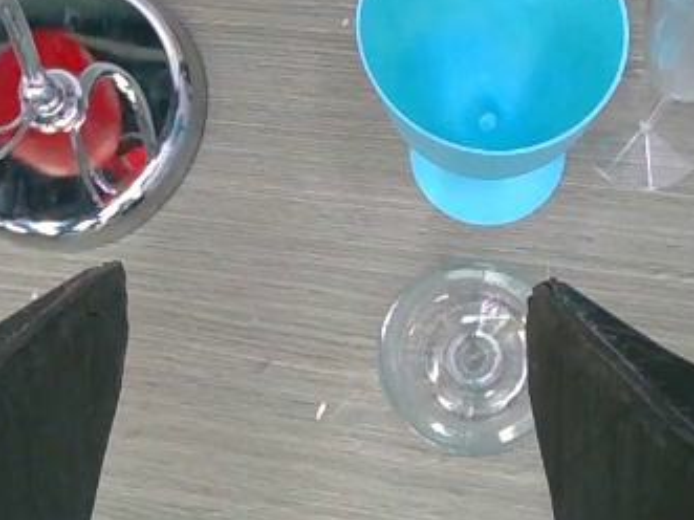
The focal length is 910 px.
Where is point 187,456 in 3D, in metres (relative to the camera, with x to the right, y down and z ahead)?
(-0.077, 0.094, 0.446)

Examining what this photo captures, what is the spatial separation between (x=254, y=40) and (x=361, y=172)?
91 mm

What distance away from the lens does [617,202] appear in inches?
17.03

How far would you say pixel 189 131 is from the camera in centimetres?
45.4

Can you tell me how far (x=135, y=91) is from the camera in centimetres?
45.1

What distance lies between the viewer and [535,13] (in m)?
0.326

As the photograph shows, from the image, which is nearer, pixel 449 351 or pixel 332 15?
pixel 449 351

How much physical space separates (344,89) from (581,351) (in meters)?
0.356

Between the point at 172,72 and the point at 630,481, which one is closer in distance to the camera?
the point at 630,481

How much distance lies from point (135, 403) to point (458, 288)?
0.552 ft

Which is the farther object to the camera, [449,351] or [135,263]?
[135,263]

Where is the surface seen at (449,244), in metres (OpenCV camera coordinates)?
(0.050, -0.008, 0.441)

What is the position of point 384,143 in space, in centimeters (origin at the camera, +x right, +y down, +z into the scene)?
(1.9, -5.9, 45.1)

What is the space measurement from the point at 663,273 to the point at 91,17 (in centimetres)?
31.1

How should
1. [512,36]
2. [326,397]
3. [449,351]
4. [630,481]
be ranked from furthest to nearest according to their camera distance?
[326,397] → [449,351] → [512,36] → [630,481]

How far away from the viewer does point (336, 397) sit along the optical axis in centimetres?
44.0

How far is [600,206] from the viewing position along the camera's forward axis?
0.433 metres

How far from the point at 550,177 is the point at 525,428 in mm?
119

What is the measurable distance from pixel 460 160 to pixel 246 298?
0.188 m

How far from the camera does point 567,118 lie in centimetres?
32.6

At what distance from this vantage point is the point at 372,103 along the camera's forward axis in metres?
0.454

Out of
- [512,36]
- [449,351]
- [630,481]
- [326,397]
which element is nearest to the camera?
[630,481]

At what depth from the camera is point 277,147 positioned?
0.458 meters
